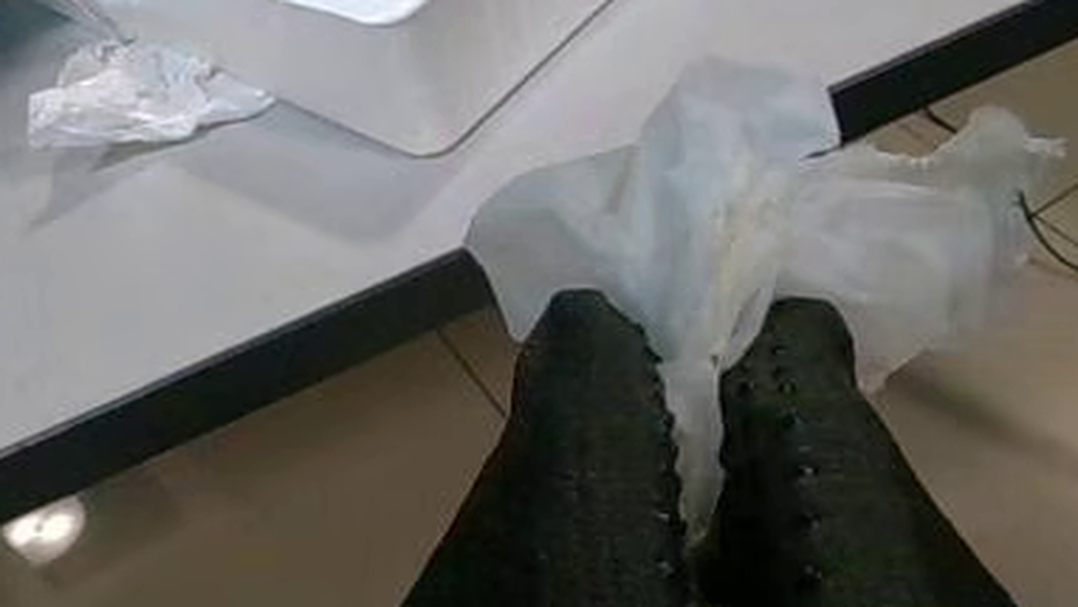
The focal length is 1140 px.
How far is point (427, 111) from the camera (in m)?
0.214
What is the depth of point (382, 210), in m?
0.213
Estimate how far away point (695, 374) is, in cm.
8.0
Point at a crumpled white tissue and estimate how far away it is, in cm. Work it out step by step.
Location: (749, 210)
Endpoints: (672, 91), (890, 372)
Apparent size = √((890 − 672)² + (372 − 91)²) = 356 px
Real size ≈ 2.9 cm
Distance from the camera = focal length × real size / apparent size = 1140 × 2.9 / 356 = 9.3 cm
